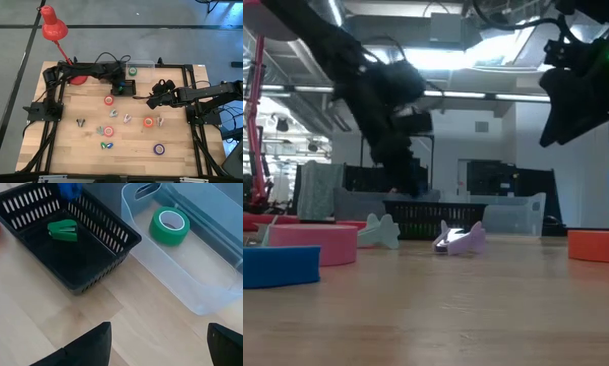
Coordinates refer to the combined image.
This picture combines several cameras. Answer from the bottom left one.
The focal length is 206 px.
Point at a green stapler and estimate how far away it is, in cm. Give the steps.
Location: (62, 230)
Opposite edges: (48, 230), (76, 230)
Apparent span = 76 - 48 = 28 px
Actual span ~ 3.7 cm
Distance = focal length * actual span / apparent span = 206 * 3.7 / 28 = 27.2 cm
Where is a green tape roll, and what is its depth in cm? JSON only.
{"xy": [169, 225], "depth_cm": 34.5}
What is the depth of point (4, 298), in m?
0.24
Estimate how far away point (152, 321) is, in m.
0.27
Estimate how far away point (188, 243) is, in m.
0.35
